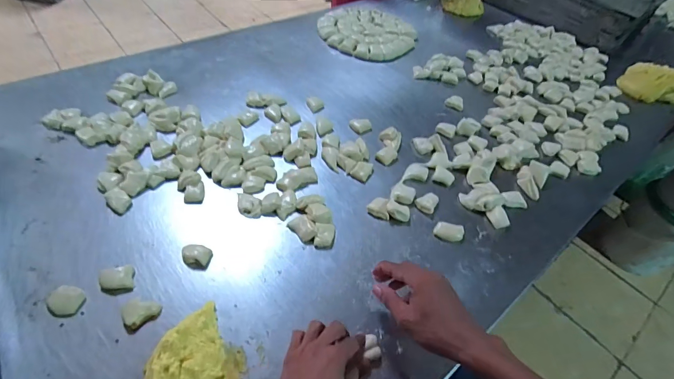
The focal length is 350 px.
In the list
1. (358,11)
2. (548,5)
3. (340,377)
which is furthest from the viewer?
(548,5)

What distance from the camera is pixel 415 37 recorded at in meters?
1.159

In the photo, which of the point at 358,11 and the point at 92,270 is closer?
the point at 92,270

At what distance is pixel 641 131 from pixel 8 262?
53.74 inches

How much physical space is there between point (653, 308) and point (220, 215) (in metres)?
2.027

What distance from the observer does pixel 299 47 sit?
104.9 cm

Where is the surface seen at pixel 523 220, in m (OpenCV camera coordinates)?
(0.348, 0.057, 0.664)

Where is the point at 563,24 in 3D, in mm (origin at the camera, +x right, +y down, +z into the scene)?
(877, -639, 1386)

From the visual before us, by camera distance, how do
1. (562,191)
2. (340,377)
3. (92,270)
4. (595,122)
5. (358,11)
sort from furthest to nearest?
(358,11) > (595,122) > (562,191) > (92,270) > (340,377)

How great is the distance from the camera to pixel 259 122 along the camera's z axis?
785 millimetres

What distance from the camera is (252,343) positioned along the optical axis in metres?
0.466

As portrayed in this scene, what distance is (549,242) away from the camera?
2.091ft

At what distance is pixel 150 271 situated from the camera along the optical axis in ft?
1.689

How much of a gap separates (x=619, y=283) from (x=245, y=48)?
6.369 ft

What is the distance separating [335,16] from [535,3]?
0.851m

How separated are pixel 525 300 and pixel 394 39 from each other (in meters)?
1.267

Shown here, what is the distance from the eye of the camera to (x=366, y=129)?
80.3cm

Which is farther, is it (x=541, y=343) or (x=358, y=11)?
(x=541, y=343)

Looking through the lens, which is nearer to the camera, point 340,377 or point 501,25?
point 340,377

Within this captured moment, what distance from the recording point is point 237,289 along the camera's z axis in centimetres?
51.6

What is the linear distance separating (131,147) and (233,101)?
0.257 metres

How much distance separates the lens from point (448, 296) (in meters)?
0.403

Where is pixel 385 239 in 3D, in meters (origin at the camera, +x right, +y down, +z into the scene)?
(0.084, 0.086, 0.607)
